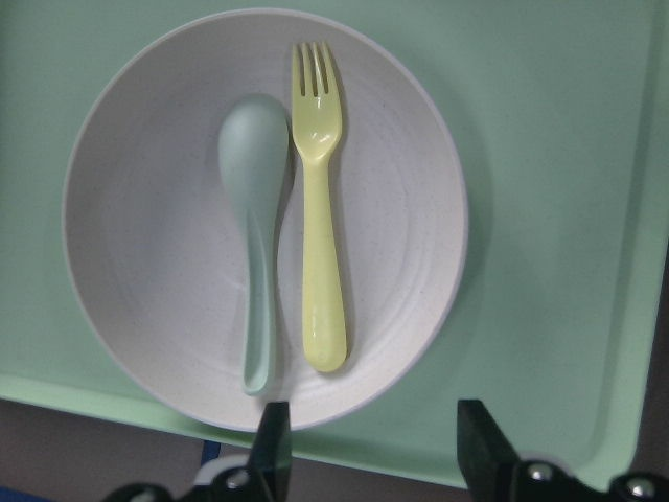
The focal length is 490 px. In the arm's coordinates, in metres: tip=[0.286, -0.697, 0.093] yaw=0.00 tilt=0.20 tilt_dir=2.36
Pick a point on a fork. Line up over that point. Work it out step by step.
Fork: at (317, 107)
Spot straight below the gripper: (383, 383)
Error right in the picture ≈ -0.029 m
Error up in the picture ≈ 0.132 m
Picture right, in the arm's axes = (cos(yaw), sin(yaw)) = (cos(0.00), sin(0.00)) = (1.000, 0.000)
Picture up, in the arm's axes = (-sin(yaw), cos(yaw)) = (0.000, 1.000)
Move = error right · picture right + error up · picture up = -0.029 · (1.000, 0.000) + 0.132 · (0.000, 1.000) = (-0.029, 0.132) m
New position = tip + move = (0.286, -0.697) + (-0.029, 0.132) = (0.257, -0.565) m
Distance to move = √((-0.029)² + 0.132²) = 0.135 m
Lined up already (within 0.02 m)? 0.135 ≥ 0.02, so no
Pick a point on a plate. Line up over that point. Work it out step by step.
Plate: at (157, 256)
Spot straight below the gripper: (383, 383)
Error right in the picture ≈ -0.120 m
Error up in the picture ≈ 0.062 m
Picture right, in the arm's axes = (cos(yaw), sin(yaw)) = (cos(0.00), sin(0.00)) = (1.000, 0.000)
Picture up, in the arm's axes = (-sin(yaw), cos(yaw)) = (0.000, 1.000)
Move = error right · picture right + error up · picture up = -0.120 · (1.000, 0.000) + 0.062 · (0.000, 1.000) = (-0.120, 0.062) m
New position = tip + move = (0.286, -0.697) + (-0.120, 0.062) = (0.166, -0.635) m
Distance to move = √((-0.120)² + 0.062²) = 0.135 m
Lined up already (within 0.02 m)? 0.135 ≥ 0.02, so no
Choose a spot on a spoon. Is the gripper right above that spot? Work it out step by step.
Spoon: at (254, 130)
Spot straight below the gripper: (383, 383)
Error right in the picture ≈ -0.060 m
Error up in the picture ≈ 0.122 m
Picture right, in the arm's axes = (cos(yaw), sin(yaw)) = (cos(0.00), sin(0.00)) = (1.000, 0.000)
Picture up, in the arm's axes = (-sin(yaw), cos(yaw)) = (0.000, 1.000)
Move = error right · picture right + error up · picture up = -0.060 · (1.000, 0.000) + 0.122 · (0.000, 1.000) = (-0.060, 0.122) m
New position = tip + move = (0.286, -0.697) + (-0.060, 0.122) = (0.226, -0.575) m
Distance to move = √((-0.060)² + 0.122²) = 0.136 m
Lined up (within 0.02 m)? 0.136 ≥ 0.02, so no
